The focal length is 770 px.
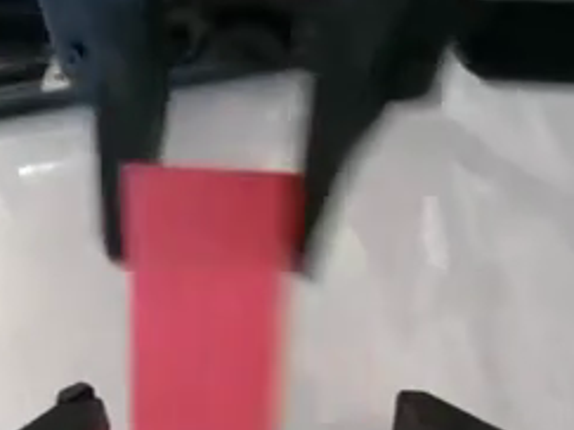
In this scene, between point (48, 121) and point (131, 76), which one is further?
point (48, 121)

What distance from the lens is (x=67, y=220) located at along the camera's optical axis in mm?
464

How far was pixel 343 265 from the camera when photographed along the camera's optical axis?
15.63 inches

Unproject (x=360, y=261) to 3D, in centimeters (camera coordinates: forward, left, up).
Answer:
(39.7, -3.6, -2.4)

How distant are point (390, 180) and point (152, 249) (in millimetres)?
317

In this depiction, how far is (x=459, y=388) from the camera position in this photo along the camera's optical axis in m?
0.329

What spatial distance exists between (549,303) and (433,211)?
3.29 inches

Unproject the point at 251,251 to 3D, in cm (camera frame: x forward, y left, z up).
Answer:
(13.9, 0.7, -0.7)

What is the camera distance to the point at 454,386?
330 mm

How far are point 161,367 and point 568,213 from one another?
0.308 m

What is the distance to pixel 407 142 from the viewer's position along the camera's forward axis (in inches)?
18.47

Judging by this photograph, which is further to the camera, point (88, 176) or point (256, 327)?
point (88, 176)

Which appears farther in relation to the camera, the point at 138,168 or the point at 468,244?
the point at 468,244

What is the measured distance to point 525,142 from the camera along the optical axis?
45.4 centimetres

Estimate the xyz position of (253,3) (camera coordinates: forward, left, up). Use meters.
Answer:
(0.182, 0.008, 0.048)

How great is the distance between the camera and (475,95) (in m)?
0.498

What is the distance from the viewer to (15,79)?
615 mm

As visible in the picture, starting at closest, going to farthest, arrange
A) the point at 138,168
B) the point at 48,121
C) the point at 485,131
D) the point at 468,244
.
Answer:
1. the point at 138,168
2. the point at 468,244
3. the point at 485,131
4. the point at 48,121

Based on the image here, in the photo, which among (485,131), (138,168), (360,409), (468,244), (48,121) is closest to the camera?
(138,168)

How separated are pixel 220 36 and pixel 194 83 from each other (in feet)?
1.242

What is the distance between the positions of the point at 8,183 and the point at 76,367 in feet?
0.629

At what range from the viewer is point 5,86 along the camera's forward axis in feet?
1.974

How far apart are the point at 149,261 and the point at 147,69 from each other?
45 mm
